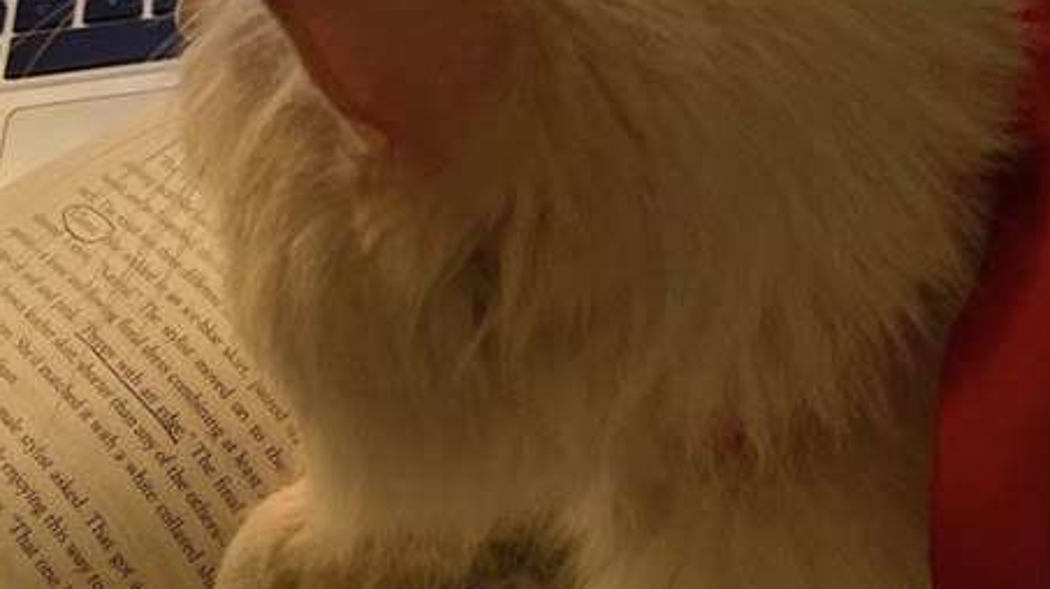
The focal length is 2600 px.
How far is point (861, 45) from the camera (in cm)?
44.5
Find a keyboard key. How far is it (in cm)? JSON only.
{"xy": [91, 47], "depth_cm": 69.3}
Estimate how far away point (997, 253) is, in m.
0.475
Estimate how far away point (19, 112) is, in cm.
68.1
